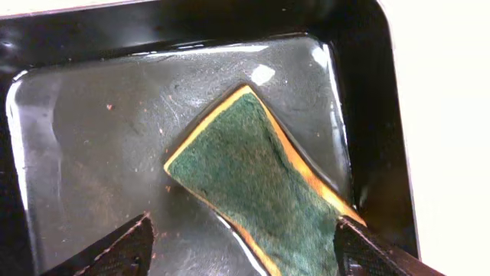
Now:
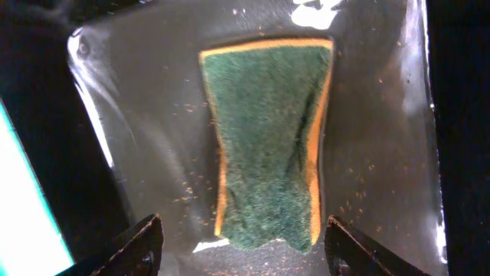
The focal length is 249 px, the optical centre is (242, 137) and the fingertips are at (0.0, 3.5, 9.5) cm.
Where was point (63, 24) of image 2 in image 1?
[5, 70]
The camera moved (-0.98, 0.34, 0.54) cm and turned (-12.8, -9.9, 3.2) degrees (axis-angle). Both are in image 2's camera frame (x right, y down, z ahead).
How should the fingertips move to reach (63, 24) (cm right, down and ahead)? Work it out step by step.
Same point in image 1: (5, 70)
Lens distortion: small
Without the rotation = (5, 70) rotated by (12.8, 9.9, -3.2) degrees = (58, 32)
Disparity in y = 32 − 24 = 8 px, too small to triangulate
Depth by eye ≈ 12.1 cm
Right of the camera = (x − centre x) × depth / focal length = (63 − 242) × 12.1 / 249 = -8.7 cm
Down from the camera = (y − centre y) × depth / focal length = (24 − 137) × 12.1 / 249 = -5.5 cm
Offset = (right, down, depth) − fingertips = (-8.7, -5.5, 12.1) − (0.0, 3.5, 9.5) = (-8.7, -9.0, 2.6) cm
Would the fingertips close on that exact spot? no
